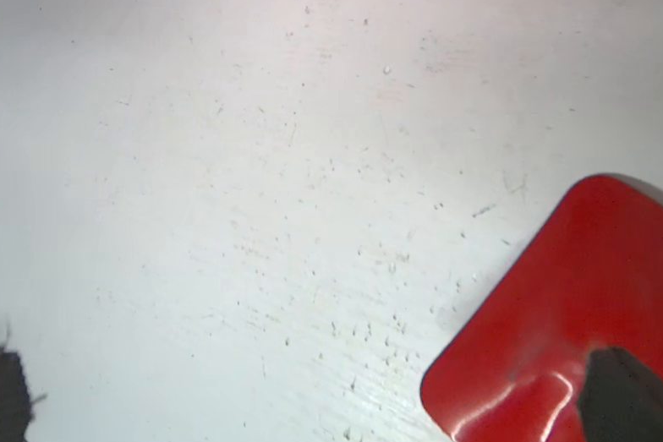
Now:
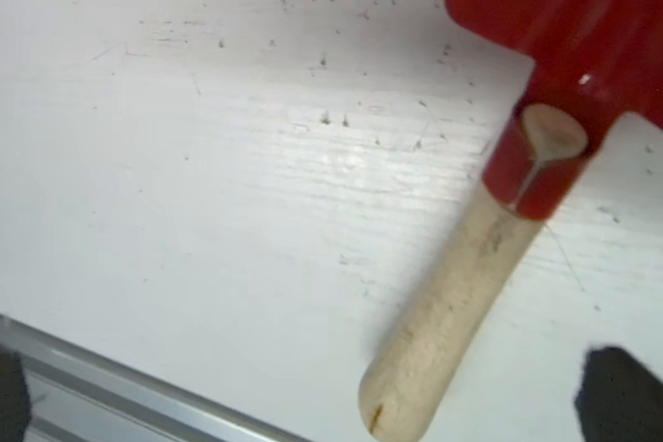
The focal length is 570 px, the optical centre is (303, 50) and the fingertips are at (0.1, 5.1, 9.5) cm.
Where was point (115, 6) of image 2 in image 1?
[224, 284]
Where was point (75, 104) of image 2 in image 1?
[180, 347]
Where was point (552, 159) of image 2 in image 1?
out of view
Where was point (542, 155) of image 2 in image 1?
out of view
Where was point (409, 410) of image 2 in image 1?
out of view
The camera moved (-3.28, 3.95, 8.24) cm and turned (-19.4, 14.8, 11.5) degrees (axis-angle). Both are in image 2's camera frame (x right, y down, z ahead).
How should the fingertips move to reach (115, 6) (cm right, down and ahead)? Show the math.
Same point in image 1: (224, 284)
Lens distortion: small, but non-square pixels can throw off triangulation
Depth by eye ≈ 20.5 cm
Right of the camera = (x - centre x) · depth / focal length = (115 - 303) · 20.5 / 570 = -6.8 cm
Down from the camera = (y - centre y) · depth / focal length = (6 - 50) · 20.5 / 570 = -1.6 cm
From the fingertips = (right, down, depth) - fingertips = (-6.8, -1.6, 20.5) - (0.1, 5.1, 9.5) = (-6.9, -6.7, 11.0) cm
If I closed now, would that point be between the fingertips? no
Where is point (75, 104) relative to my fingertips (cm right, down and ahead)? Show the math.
Same point in image 1: (180, 347)
Lens distortion: small, but non-square pixels can throw off triangulation
Depth by eye ≈ 22.2 cm
Right of the camera = (x - centre x) · depth / focal length = (75 - 303) · 22.2 / 570 = -8.9 cm
Down from the camera = (y - centre y) · depth / focal length = (104 - 50) · 22.2 / 570 = 2.1 cm
From the fingertips = (right, down, depth) - fingertips = (-8.9, 2.1, 22.2) - (0.1, 5.1, 9.5) = (-9.0, -3.0, 12.7) cm
If I closed now, would that point be between the fingertips? no
